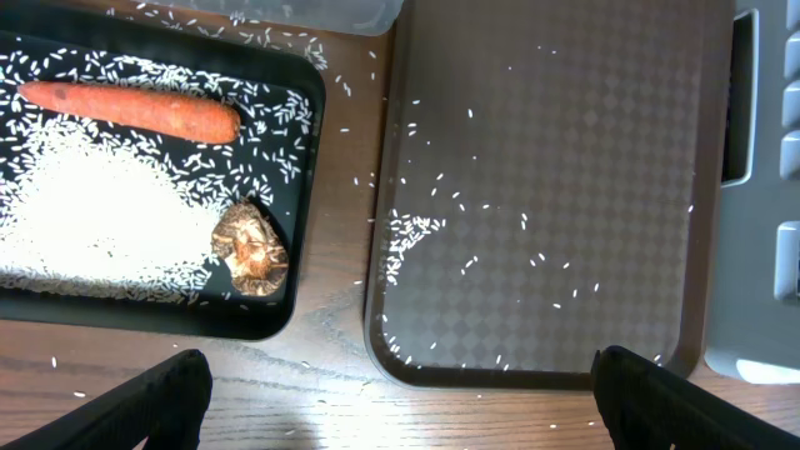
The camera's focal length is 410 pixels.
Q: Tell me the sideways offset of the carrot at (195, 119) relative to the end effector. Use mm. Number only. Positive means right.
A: -133
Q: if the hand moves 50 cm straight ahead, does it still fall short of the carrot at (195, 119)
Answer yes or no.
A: no
